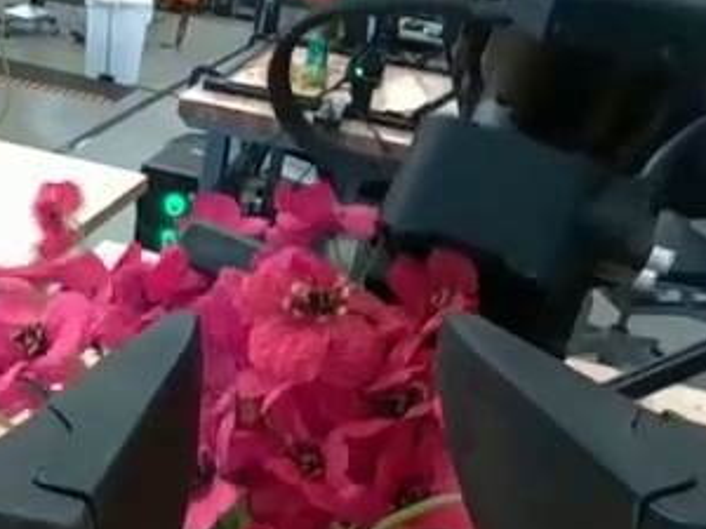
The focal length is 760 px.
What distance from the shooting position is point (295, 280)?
216 mm

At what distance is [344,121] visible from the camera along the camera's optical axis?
1.798m

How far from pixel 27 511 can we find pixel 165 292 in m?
0.173

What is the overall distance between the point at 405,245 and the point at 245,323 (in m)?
0.052

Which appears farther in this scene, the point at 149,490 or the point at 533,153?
the point at 533,153

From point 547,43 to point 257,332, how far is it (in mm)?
111

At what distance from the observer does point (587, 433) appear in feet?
0.239

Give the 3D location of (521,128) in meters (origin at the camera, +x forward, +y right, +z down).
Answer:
(0.240, 0.051, -0.042)

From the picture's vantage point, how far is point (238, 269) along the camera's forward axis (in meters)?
0.228

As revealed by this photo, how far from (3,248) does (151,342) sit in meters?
0.892

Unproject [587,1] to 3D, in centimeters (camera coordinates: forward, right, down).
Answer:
(19.9, 5.9, -6.8)

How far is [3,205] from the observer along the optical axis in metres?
0.994

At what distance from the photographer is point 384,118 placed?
1.856 metres

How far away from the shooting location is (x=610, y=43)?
0.204 m

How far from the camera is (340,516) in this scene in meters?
0.196

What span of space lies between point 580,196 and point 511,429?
5.92 inches

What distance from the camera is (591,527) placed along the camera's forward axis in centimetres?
7.0

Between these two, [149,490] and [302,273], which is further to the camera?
[302,273]

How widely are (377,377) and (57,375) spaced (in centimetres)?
8.8

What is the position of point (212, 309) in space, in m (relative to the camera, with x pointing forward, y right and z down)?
(0.215, -0.040, 0.013)
